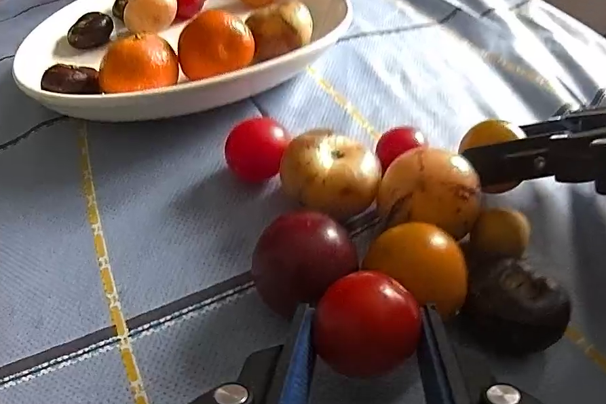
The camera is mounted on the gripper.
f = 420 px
the red tomato seen at 365,317 broader than 1 cm
Yes or no? yes
How far back from the lens is the white oval plate? Answer in a sentence. The camera is 23.4 cm from the white oval plate.
Compute the depth of the red tomato seen at 365,317 in camera coordinates. Answer in a sentence. It's 10.5 cm away.
Kindly provide the distance between the white oval plate seen at 45,47 and the red tomato seen at 365,317. Tell me briefly. Around 32.1 cm.
